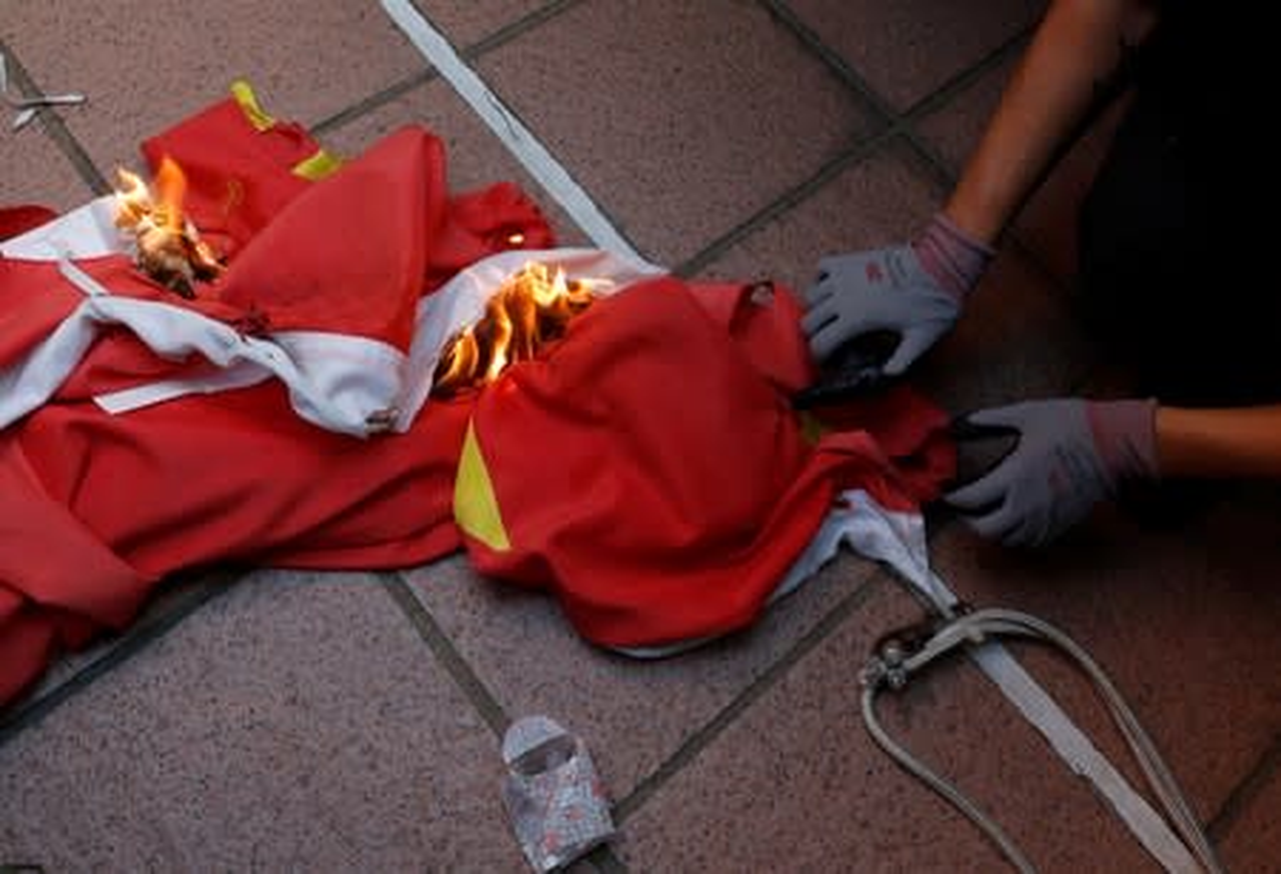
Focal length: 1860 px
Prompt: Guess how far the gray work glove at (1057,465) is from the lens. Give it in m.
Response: 1.51

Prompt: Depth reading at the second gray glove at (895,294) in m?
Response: 1.59

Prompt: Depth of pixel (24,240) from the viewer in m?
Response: 1.54

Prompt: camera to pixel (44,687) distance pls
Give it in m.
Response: 1.46

